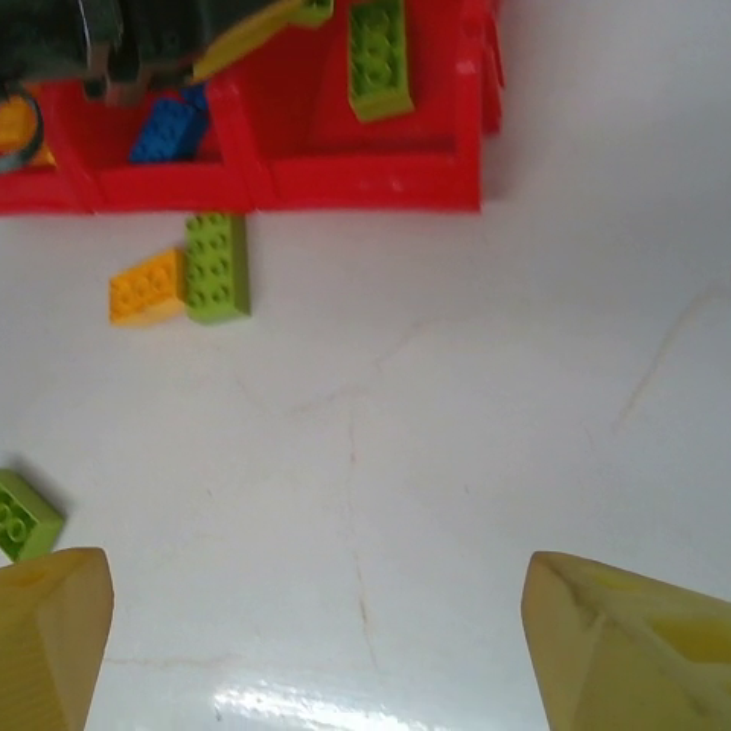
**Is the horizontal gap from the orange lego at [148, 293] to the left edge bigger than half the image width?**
no

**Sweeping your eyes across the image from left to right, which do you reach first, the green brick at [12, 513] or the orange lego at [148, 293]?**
the green brick

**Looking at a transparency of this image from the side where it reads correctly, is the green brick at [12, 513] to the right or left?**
left

